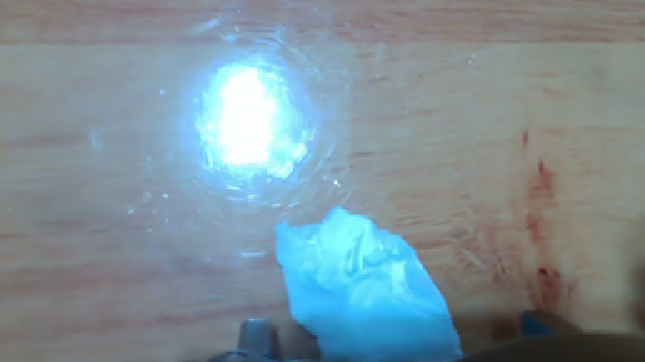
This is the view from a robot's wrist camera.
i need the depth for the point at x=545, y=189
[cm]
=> 25.7 centimeters
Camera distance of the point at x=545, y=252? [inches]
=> 10.1 inches
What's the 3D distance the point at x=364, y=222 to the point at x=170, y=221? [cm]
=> 6.4 centimeters
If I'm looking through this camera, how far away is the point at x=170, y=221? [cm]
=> 24.8 centimeters
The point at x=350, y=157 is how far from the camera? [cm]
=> 25.3 centimeters
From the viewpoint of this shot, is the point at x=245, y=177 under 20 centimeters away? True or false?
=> false
